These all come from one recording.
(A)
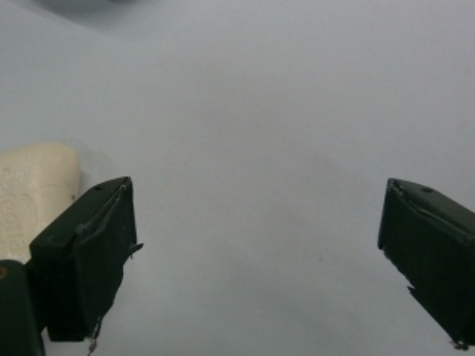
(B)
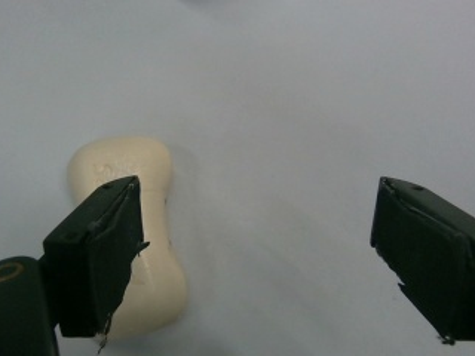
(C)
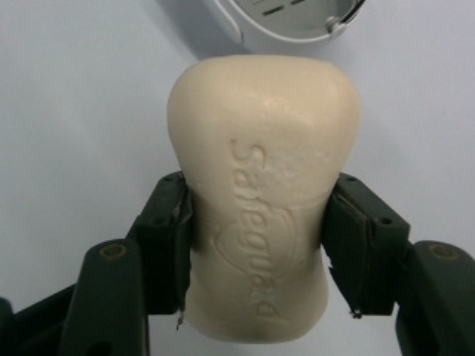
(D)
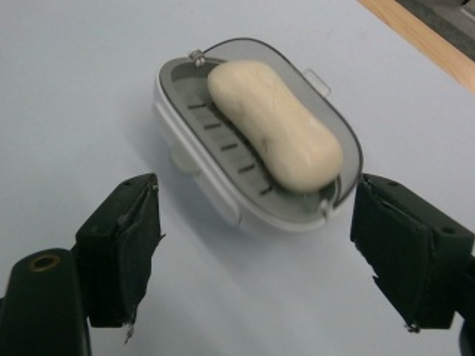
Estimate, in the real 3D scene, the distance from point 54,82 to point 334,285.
24.1 cm
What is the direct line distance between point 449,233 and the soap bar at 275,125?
10.3 cm
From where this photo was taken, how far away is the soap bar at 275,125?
16.1 cm
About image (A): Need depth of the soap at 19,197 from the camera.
14.2 cm
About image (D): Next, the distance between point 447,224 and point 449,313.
2.0 cm
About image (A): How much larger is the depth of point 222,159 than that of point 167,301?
3.5 cm
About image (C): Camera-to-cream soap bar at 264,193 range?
7.7 cm
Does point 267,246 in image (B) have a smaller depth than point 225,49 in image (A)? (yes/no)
yes
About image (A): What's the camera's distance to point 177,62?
22.3 cm
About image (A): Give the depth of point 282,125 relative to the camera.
20.4 cm
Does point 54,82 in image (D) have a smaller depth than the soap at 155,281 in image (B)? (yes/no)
no
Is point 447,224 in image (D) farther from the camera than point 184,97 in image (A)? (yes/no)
no
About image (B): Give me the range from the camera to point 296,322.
16.4 cm
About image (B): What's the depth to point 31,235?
16.6 cm
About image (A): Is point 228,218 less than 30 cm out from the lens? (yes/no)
yes
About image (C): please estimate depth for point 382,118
21.3 cm
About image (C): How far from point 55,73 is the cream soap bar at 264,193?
17.9 cm
